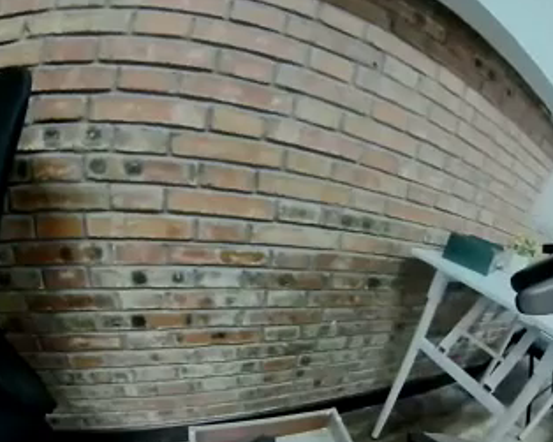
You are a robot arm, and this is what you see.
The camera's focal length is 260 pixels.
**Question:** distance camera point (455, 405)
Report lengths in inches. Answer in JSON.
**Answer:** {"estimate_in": 35.5}

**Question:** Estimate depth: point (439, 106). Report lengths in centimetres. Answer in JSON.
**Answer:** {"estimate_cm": 69.5}

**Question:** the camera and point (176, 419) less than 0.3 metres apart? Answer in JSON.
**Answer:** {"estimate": false}

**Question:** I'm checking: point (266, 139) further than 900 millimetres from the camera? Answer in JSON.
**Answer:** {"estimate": false}

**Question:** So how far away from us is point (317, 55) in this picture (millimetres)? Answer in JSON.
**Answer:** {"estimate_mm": 604}

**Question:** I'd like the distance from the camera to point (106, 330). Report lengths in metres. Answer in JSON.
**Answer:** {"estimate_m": 0.614}

